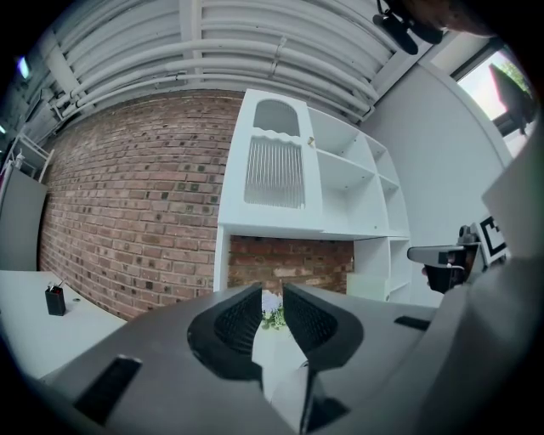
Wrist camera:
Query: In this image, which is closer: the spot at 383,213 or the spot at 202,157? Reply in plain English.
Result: The spot at 383,213, it seems.
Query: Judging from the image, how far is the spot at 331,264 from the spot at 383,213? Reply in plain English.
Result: Straight line: 16.5 inches.
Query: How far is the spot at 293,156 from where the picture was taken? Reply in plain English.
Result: I'd say 16.5 inches.
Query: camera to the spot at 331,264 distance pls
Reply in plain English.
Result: About 28.5 inches.
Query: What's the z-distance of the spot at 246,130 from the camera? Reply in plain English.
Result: Estimated at 15.6 inches.
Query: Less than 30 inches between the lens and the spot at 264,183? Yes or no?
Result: Yes
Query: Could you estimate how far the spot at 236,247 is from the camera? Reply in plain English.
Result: It's roughly 24.4 inches from the lens.
